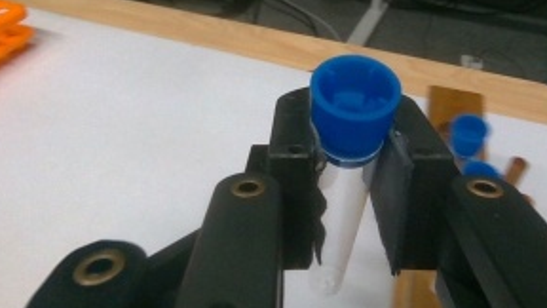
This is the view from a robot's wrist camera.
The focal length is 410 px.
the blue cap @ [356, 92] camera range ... 9 cm
